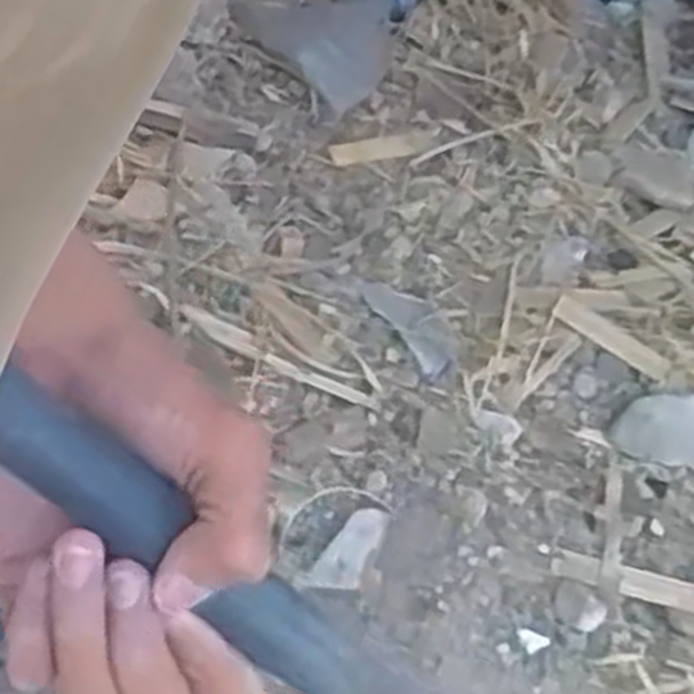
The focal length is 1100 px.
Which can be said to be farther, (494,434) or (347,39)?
(347,39)

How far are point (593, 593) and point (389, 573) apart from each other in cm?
9.5

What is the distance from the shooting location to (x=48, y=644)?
33.2 centimetres

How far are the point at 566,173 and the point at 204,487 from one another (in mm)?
407

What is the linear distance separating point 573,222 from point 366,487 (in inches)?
8.17

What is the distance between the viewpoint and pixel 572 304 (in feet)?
2.022

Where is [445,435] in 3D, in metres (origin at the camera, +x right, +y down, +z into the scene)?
(0.047, 0.043, 0.574)

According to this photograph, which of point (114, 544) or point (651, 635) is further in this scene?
point (651, 635)

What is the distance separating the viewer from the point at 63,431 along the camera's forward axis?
312 mm

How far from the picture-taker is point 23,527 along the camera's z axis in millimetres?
363

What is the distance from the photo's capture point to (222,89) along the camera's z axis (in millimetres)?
675

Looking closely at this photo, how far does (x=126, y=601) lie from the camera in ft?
1.075

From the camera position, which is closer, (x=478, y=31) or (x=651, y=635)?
(x=651, y=635)

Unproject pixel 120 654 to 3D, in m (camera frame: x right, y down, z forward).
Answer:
(-0.068, 0.090, 0.329)

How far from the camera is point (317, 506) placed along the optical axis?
1.799 feet

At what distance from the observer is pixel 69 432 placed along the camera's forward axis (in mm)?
313

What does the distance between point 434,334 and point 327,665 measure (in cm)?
25.8

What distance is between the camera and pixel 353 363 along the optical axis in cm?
57.7

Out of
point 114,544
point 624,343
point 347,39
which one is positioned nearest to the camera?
point 114,544

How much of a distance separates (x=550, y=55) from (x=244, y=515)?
1.566 ft

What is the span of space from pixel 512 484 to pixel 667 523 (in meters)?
0.072

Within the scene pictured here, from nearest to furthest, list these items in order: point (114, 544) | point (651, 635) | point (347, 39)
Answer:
point (114, 544) → point (651, 635) → point (347, 39)

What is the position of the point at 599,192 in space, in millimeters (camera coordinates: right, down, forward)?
(145, -93, 668)
